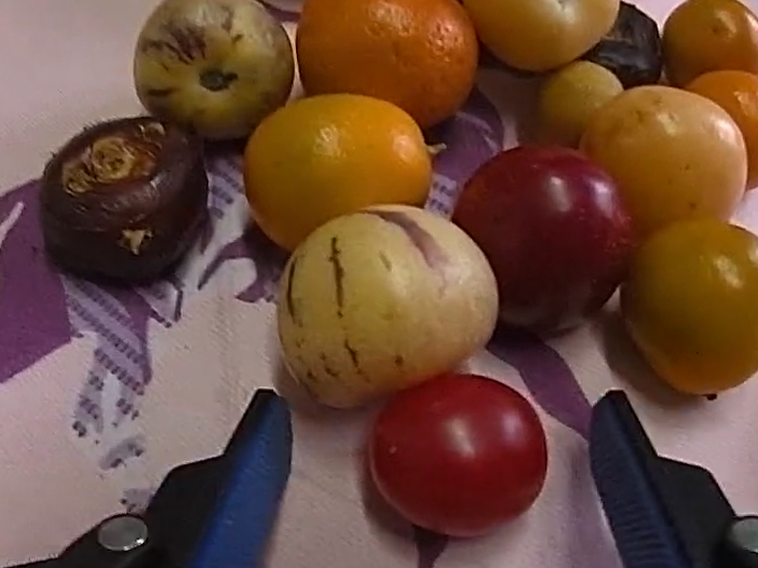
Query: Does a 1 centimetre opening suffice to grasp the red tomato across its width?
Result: No
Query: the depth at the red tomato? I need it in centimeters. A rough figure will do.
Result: 10 centimetres
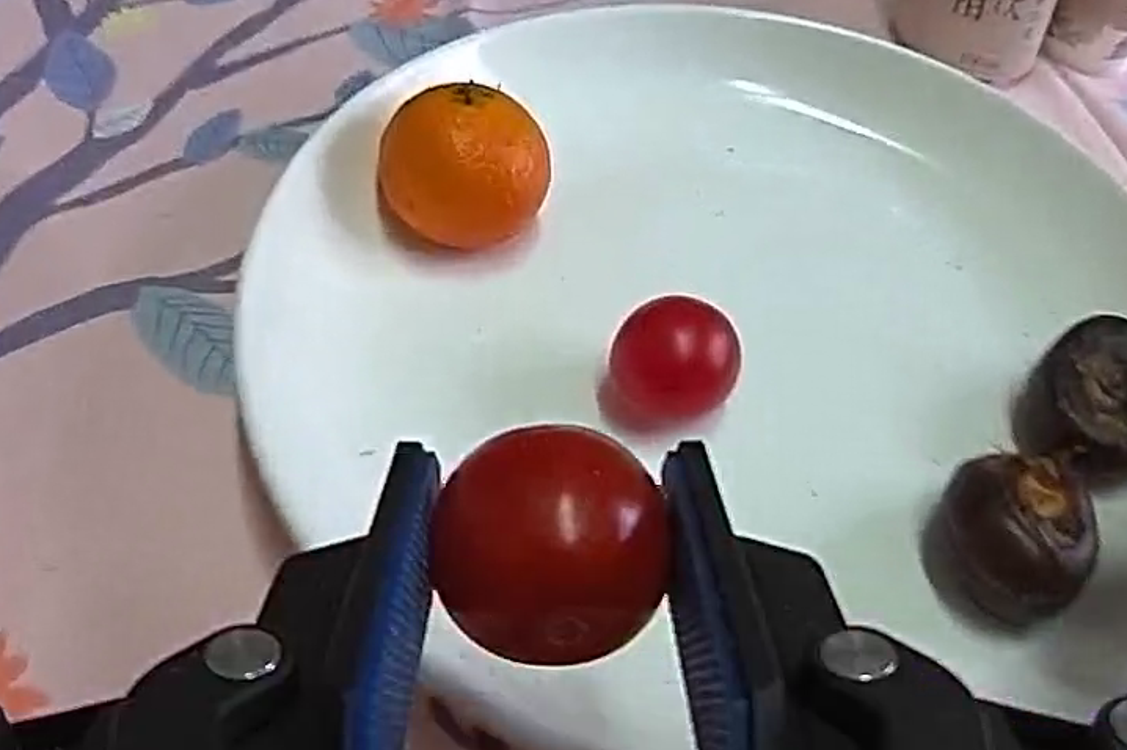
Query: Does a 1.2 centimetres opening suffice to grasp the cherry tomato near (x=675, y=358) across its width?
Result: No
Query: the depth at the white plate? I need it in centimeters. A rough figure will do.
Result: 29 centimetres
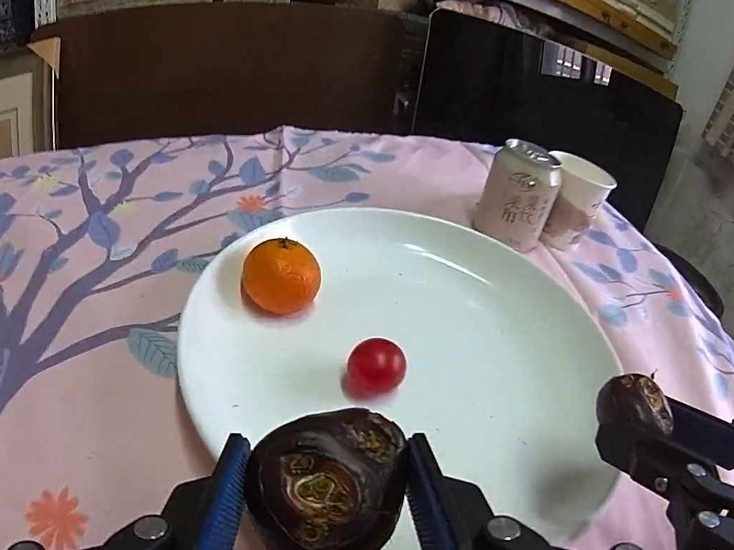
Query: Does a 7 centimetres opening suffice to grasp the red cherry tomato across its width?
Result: Yes
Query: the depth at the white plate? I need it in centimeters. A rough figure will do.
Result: 28 centimetres
